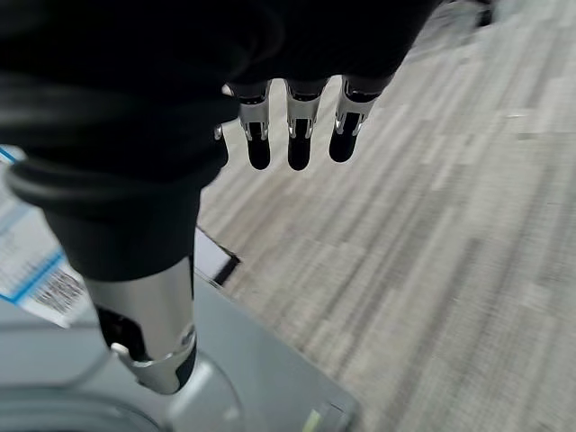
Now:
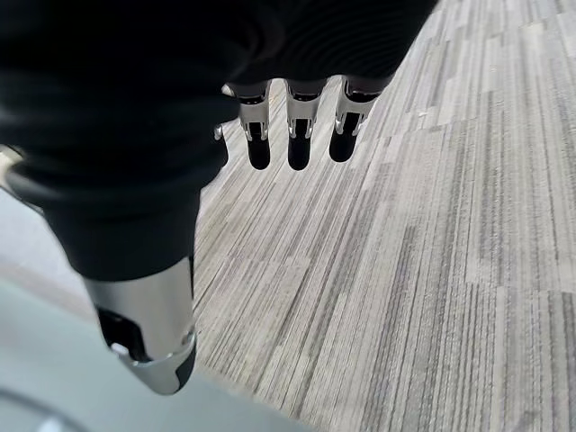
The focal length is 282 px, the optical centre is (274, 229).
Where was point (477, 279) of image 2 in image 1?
[532, 304]
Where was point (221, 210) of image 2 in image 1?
[281, 182]
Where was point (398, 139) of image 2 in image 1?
[480, 139]
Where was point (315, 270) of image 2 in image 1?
[367, 260]
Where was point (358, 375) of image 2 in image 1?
[396, 362]
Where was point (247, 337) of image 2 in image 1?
[296, 306]
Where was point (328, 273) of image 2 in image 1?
[381, 266]
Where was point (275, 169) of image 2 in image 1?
hidden
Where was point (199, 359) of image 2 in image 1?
[252, 315]
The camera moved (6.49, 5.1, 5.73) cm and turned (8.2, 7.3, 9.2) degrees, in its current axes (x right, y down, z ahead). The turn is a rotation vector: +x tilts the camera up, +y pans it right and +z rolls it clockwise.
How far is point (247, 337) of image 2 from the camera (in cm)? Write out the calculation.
Match in image 1: (296, 306)
Lens distortion: small
Without the rotation = (296, 306) rotated by (-8.2, -7.3, -9.2) degrees = (276, 349)
Disparity in x = 276 − 247 = 29 px
Pixels from centre = 276 − 274 = 2 px
Depth = (focal length × move right − pixels from centre × move ahead) ÷ disparity = (282 × 6.49 − 2 × 5.73) ÷ 29 = (1830.18 − 11.46) ÷ 29 = 1818.72 ÷ 29 = 62.7 cm
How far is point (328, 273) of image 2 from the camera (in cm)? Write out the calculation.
Match in image 1: (381, 266)
Lens distortion: small
Without the rotation = (381, 266) rotated by (-8.2, -7.3, -9.2) degrees = (351, 291)
Disparity in x = 351 − 328 = 23 px
Pixels from centre = 351 − 274 = 77 px
Depth = (focal length × move right − pixels from centre × move ahead) ÷ disparity = (282 × 6.49 − 77 × 5.73) ÷ 23 = (1830.18 − 441.21) ÷ 23 = 1388.97 ÷ 23 = 60.4 cm
